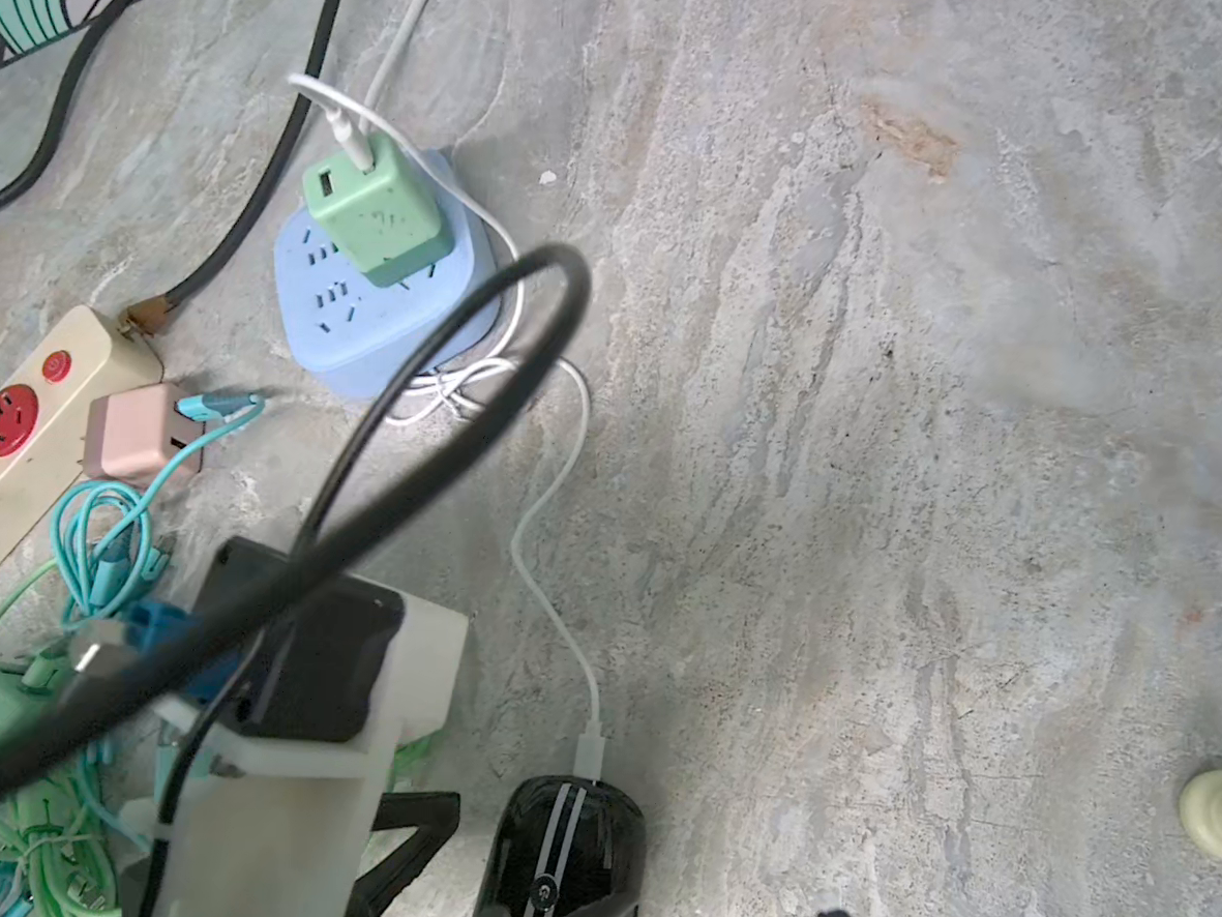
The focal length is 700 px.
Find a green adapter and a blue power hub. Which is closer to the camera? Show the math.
Green adapter: at (376, 210), depth ≈ 28.5 cm
Blue power hub: at (355, 326), depth ≈ 31.7 cm
Comparison: 28.5 < 31.7
Closer to the camera: green adapter
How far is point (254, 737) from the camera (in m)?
0.14
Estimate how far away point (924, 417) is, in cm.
28.3
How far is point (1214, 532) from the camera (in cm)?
25.0
